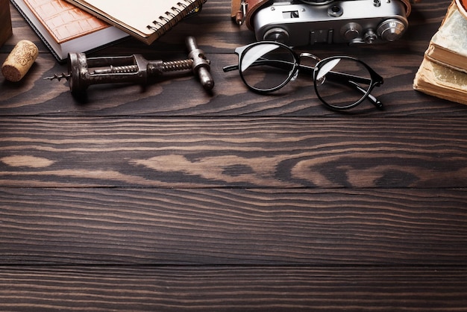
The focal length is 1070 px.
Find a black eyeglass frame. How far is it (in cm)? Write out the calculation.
Position in the image: (315, 72)
Endpoints: (225, 66), (379, 86)
Apparent size = sqrt((379 - 225)^2 + (86 - 66)^2) = 155 px
True size: about 14.2 cm
Depth = focal length * true size / apparent size = 1070 * 14.2 / 155 = 98.0 cm
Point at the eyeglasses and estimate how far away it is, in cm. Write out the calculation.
Position in the image: (324, 74)
Endpoints: (223, 68), (378, 86)
Apparent size = sqrt((378 - 223)^2 + (86 - 68)^2) = 156 px
True size: about 14.6 cm
Depth = focal length * true size / apparent size = 1070 * 14.6 / 156 = 100.1 cm
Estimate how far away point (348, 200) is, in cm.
92.1
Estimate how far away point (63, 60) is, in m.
1.004
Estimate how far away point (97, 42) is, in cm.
101.4
